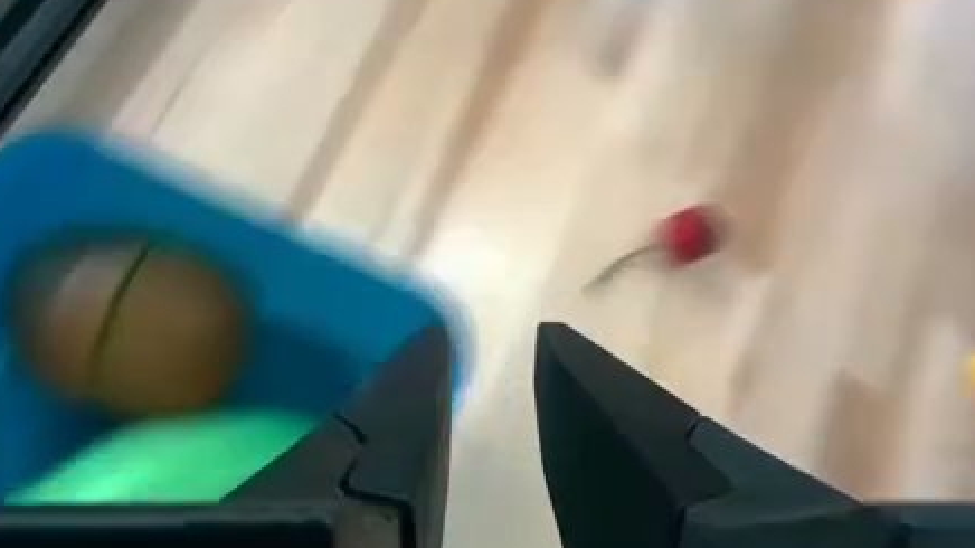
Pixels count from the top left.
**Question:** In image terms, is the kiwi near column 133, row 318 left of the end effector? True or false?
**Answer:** True.

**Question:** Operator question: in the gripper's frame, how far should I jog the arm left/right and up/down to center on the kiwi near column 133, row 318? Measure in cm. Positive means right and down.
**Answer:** -8.9, 2.9

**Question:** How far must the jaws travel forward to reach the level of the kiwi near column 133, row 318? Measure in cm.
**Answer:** 7.1

